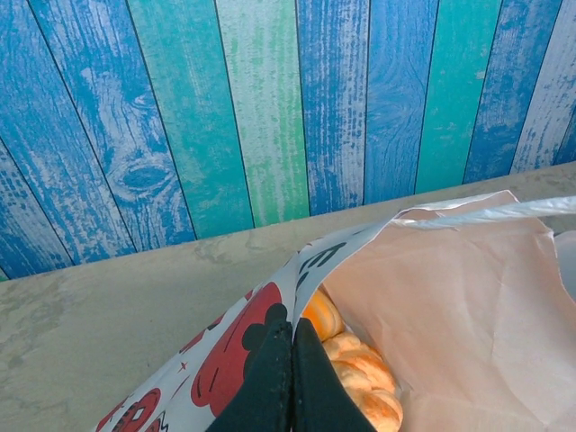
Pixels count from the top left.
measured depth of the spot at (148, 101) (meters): 0.442
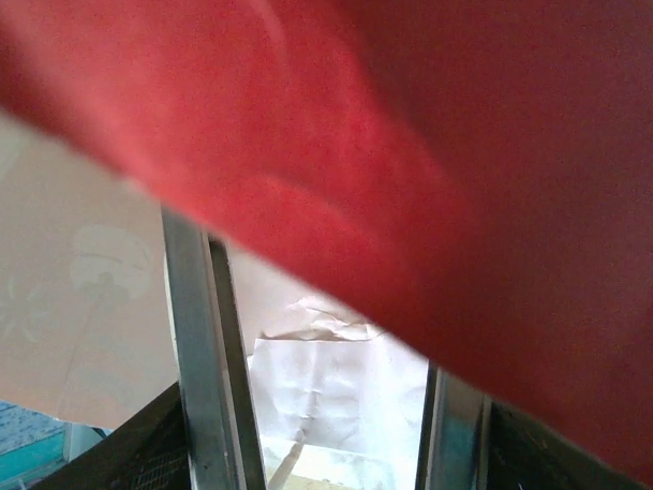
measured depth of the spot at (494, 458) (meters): 0.072
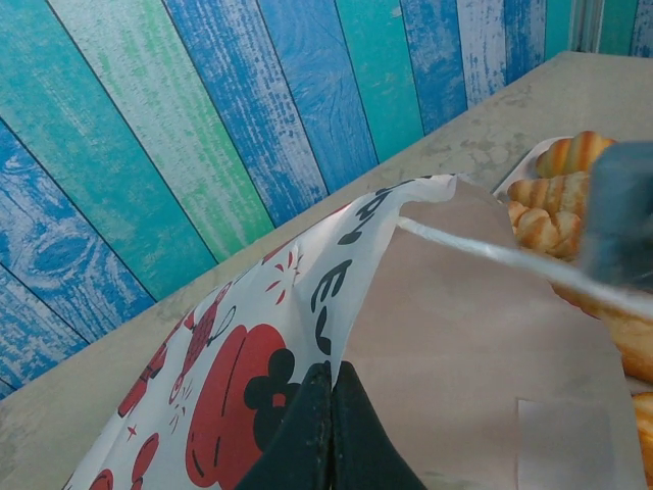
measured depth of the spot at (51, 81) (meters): 0.381
